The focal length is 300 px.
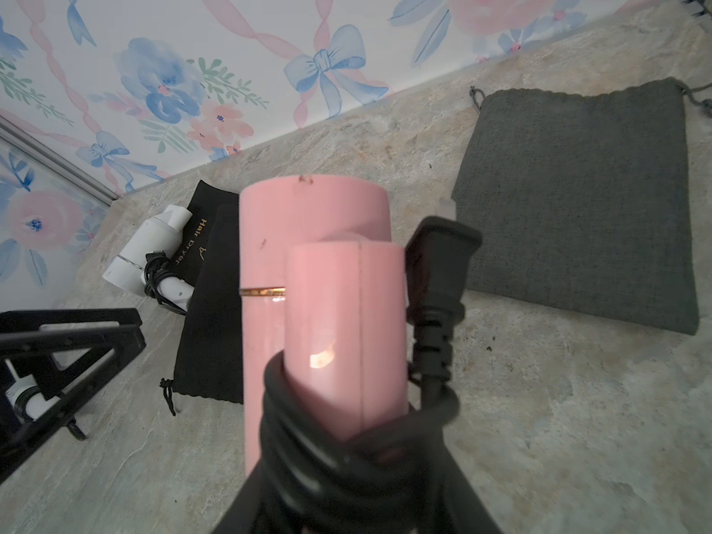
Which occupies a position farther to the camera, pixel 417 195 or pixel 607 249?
pixel 417 195

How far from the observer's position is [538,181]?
0.34 metres

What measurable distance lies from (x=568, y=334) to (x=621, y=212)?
0.12 m

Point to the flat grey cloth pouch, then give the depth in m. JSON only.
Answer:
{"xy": [575, 208], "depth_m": 0.309}

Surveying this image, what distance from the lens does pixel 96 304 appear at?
0.64 meters

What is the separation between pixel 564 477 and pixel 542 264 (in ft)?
0.57

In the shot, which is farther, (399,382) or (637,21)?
(637,21)

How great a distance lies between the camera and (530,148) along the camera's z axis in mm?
357

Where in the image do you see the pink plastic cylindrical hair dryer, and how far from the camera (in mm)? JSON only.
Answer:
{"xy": [313, 259], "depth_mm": 71}

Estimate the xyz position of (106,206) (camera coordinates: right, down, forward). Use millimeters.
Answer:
(-684, -156, 832)

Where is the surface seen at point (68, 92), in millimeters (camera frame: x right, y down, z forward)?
(-549, -312, 579)

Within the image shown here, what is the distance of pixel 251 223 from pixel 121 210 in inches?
35.36

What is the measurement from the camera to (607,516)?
0.22 meters

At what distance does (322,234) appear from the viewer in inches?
3.42

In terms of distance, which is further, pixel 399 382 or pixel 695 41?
pixel 695 41

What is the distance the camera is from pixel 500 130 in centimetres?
39.0

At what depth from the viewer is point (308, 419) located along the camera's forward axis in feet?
0.20

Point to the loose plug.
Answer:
(442, 259)

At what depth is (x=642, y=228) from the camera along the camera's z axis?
0.911ft

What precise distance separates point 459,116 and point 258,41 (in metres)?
0.33
